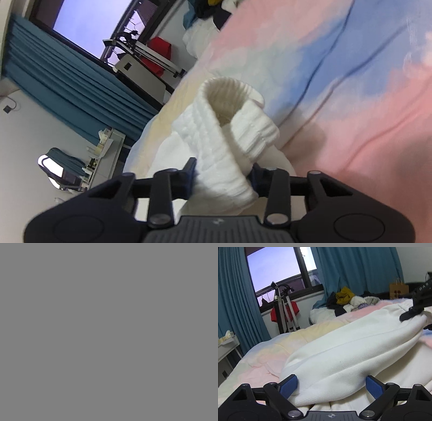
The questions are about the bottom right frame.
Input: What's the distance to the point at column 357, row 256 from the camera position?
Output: Somewhere near 1.68 metres.
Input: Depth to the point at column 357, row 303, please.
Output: Estimated at 1.30 metres.
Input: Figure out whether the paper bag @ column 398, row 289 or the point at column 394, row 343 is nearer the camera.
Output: The point at column 394, row 343 is the nearer one.
